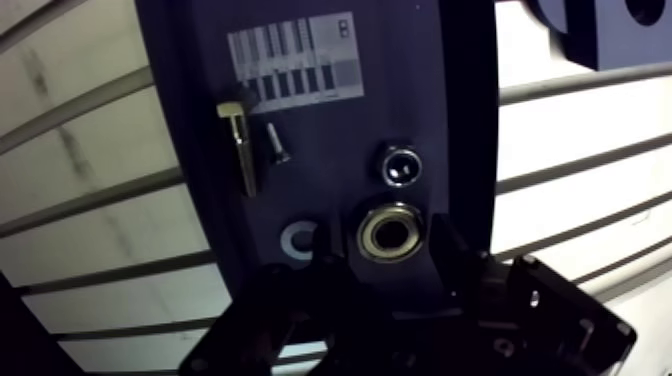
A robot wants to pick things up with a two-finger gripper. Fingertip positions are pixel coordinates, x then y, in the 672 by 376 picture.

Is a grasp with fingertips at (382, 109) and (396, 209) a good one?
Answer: No

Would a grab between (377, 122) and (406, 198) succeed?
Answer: No

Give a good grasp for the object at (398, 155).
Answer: [[356, 182], [436, 139]]

